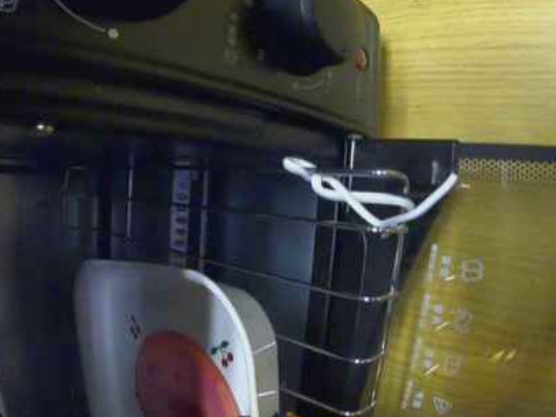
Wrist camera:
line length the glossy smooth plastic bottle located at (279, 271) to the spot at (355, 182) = glossy smooth plastic bottle not found
estimated depth of the spot at (299, 3) = 4.8 in
the white square plate located at (114, 326) camera depth = 8.1 in
the spot at (299, 86) z-depth = 5.7 in
